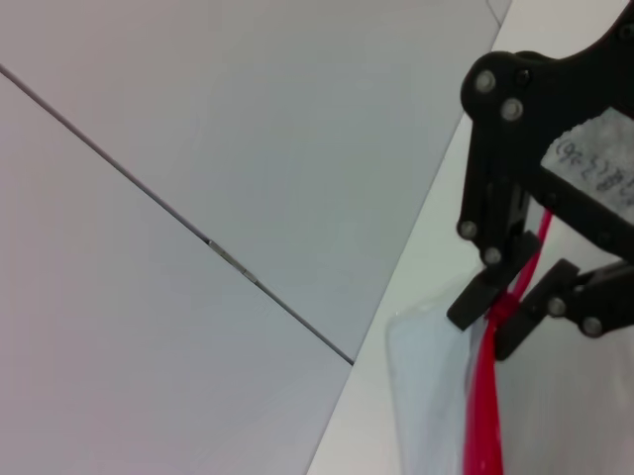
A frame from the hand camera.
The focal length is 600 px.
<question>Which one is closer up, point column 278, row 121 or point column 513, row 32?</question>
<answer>point column 278, row 121</answer>
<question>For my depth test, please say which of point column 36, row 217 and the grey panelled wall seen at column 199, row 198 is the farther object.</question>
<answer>grey panelled wall seen at column 199, row 198</answer>
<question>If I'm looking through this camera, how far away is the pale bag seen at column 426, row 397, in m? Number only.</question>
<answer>0.428</answer>
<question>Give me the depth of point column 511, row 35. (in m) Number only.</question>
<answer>0.633</answer>
